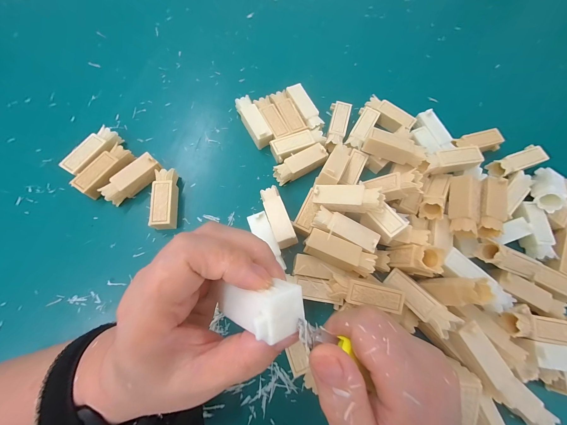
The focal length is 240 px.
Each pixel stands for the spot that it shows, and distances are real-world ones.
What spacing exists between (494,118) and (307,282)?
33.2 cm

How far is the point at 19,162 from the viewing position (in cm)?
26.7

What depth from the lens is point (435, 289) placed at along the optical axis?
0.21 meters

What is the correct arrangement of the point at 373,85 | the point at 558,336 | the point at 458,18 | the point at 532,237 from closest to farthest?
the point at 558,336 < the point at 532,237 < the point at 373,85 < the point at 458,18

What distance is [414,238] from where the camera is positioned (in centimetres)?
22.4

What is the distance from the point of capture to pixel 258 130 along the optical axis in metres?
0.27

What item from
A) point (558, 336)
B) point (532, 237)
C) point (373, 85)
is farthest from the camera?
point (373, 85)

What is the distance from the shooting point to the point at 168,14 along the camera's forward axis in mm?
361

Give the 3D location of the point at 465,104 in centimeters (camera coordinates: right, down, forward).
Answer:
(24.2, -14.4, 32.3)

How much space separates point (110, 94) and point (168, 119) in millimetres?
83

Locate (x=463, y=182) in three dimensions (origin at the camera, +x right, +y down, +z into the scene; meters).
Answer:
(0.179, -0.030, 0.241)

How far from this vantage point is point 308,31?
35.9cm

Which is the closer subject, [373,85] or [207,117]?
[207,117]

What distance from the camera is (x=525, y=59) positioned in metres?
0.36

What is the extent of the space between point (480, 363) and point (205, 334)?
213 millimetres

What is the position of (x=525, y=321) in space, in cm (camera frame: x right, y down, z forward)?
(20.4, 9.2, 20.5)

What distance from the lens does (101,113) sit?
0.29 meters

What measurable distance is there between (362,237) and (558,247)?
21.1 centimetres

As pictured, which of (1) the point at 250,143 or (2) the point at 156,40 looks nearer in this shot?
(1) the point at 250,143

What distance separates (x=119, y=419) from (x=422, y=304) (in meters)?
0.22

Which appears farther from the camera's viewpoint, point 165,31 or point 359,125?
point 165,31

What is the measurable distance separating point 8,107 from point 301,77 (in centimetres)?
36.1

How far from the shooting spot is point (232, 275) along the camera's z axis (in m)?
0.10
